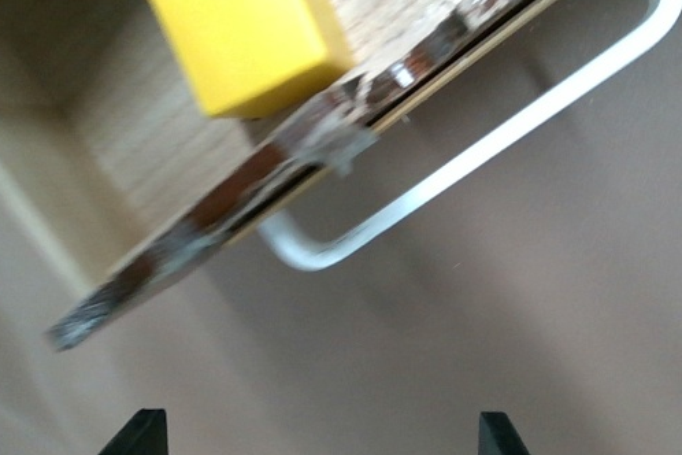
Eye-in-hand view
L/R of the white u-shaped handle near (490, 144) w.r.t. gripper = Right.
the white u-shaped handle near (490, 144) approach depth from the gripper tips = 1.1 in.
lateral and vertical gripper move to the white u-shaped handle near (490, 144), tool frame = Right: 2.2 in, then up: 3.4 in.
